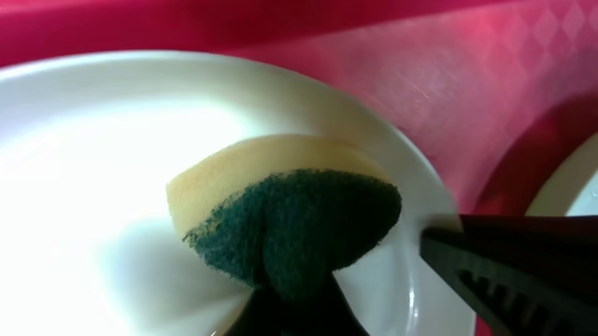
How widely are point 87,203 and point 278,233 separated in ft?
0.156

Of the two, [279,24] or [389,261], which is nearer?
[279,24]

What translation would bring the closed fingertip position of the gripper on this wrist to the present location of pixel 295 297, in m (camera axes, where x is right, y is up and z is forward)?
(0.000, 0.003, -0.023)

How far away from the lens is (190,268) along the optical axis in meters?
0.088

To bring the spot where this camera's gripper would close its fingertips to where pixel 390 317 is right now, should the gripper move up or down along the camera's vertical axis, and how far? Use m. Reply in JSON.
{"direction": "down", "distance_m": 0.025}

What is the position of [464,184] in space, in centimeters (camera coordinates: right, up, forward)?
(6.8, -0.6, 12.3)

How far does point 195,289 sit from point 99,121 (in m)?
0.054

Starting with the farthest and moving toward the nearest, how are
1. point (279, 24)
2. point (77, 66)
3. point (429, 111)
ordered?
1. point (429, 111)
2. point (279, 24)
3. point (77, 66)

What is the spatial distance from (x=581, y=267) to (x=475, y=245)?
0.022 meters

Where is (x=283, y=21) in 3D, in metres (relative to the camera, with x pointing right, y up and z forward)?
(-0.004, 0.041, 0.084)

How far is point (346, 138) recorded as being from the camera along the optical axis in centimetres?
8.8

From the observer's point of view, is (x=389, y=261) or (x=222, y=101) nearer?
(x=222, y=101)

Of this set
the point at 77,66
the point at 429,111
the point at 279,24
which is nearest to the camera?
the point at 77,66

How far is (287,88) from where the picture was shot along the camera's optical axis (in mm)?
80

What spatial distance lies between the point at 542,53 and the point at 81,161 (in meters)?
0.169

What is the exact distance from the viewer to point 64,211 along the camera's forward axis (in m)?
0.072

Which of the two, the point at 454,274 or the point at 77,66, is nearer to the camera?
the point at 77,66

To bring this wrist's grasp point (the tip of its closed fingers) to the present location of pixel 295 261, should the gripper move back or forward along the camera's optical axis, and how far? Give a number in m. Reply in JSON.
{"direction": "back", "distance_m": 0.026}

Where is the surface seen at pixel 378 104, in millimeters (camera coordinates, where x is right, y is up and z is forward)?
(27, 22, 102)

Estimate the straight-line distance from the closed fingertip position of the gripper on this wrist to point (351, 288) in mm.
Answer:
27

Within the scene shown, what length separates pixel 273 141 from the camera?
0.268 ft

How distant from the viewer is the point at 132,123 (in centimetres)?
7.2

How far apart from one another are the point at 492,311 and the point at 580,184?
0.088 metres

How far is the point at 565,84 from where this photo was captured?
5.29 inches

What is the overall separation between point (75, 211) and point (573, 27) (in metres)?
0.194

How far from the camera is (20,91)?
2.44 inches

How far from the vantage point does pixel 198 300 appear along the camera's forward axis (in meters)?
0.091
